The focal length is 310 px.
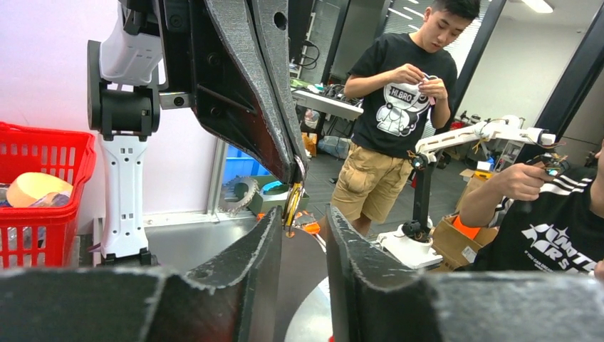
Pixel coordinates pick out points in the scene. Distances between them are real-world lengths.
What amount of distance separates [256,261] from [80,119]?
771 millimetres

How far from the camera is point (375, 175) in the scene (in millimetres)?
1558

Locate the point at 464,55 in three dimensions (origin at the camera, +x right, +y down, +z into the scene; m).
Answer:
(2.000, -1.475, 3.886)

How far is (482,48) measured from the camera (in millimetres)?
3704

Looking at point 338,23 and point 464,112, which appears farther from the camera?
point 338,23

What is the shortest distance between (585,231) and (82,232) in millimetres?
1158

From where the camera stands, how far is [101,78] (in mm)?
429

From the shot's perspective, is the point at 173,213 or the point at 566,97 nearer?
the point at 173,213

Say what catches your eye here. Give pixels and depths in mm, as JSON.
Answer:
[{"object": "yellow-tagged key", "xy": [292, 203], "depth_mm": 148}, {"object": "red basket", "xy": [43, 142], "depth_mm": 628}]

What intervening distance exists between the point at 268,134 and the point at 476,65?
4.41 m

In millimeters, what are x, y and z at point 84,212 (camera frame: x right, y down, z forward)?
(-555, 102, 760)

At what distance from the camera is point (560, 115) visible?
3022 mm

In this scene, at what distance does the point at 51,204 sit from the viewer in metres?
0.53

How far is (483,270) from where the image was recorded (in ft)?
2.72

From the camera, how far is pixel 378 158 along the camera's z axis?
4.998 feet

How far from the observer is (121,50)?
13.86 inches

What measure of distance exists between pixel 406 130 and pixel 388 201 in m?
0.44

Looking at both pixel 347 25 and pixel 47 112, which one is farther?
pixel 347 25
